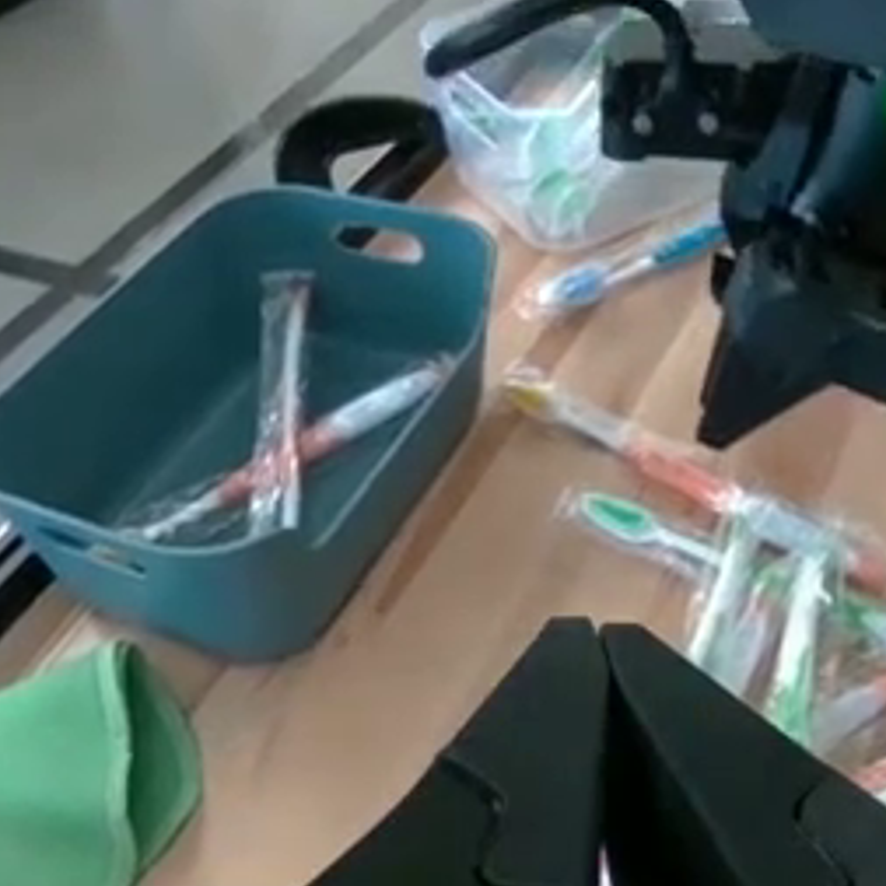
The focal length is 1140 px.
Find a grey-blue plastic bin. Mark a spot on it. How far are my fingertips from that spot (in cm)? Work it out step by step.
Where the fingertips would meet: at (595, 694), depth ≈ 11.0 cm
Grey-blue plastic bin: at (120, 421), depth ≈ 47.6 cm
Ahead = object depth - fingertip depth = 47.6 - 11.0 = 36.6 cm
Right of the fingertips ≈ -16.5 cm
Down from the fingertips ≈ -5.0 cm
Distance = √(ahead² + right² + down²) = √(36.6² + (-16.5)² + (-5.0)²) = 40.5 cm
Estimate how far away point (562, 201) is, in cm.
58.8
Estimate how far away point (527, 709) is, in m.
0.084
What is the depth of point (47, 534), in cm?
39.6
